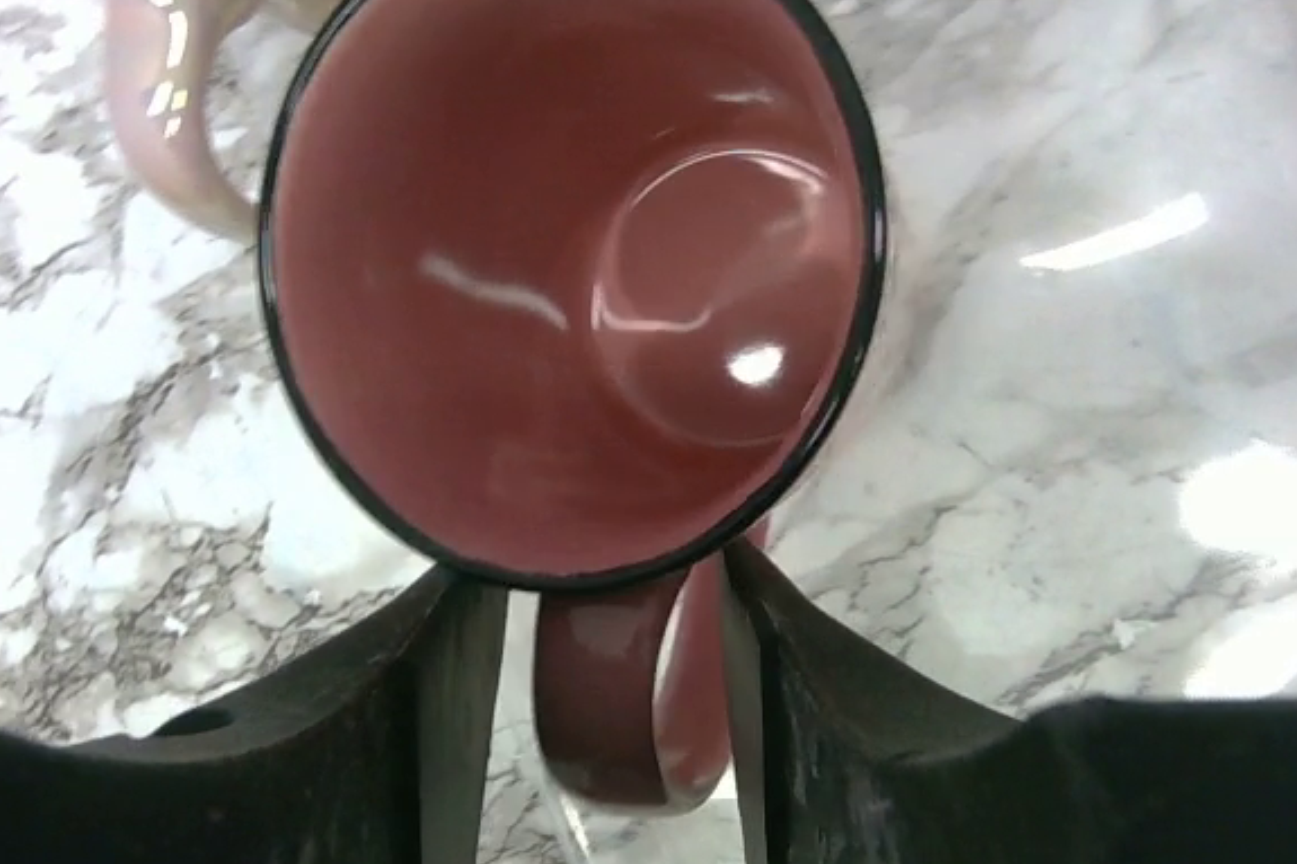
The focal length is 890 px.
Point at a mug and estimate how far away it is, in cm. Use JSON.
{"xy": [576, 262], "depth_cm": 15.8}
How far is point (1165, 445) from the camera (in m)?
0.20
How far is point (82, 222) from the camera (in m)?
0.27
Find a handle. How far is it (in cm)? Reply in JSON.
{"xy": [170, 19], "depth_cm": 14.1}
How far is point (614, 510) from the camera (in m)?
0.14
